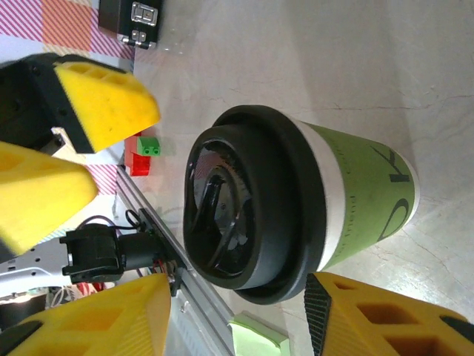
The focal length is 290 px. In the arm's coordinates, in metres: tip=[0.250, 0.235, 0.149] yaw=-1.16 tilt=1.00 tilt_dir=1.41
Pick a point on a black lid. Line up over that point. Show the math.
Black lid: at (255, 208)
Spot straight below the gripper: (280, 276)
Offset right in the image ≈ -0.002 m
Offset up in the image ≈ 0.026 m
Image right, in the arm's axes = (cos(yaw), sin(yaw)) = (cos(-1.16), sin(-1.16)) = (0.399, -0.917)
Image up, in the arm's axes = (-sin(yaw), cos(yaw)) = (0.917, 0.399)
Move = offset right · image right + offset up · image up = -0.002 · (0.399, -0.917) + 0.026 · (0.917, 0.399) = (0.023, 0.012) m
Target = tip + move = (0.250, 0.235) + (0.023, 0.012) = (0.273, 0.247) m
Length of the move = √(0.023² + 0.012²) = 0.026 m
Lined up before moving (within 0.02 m)? 0.026 ≥ 0.02, so no
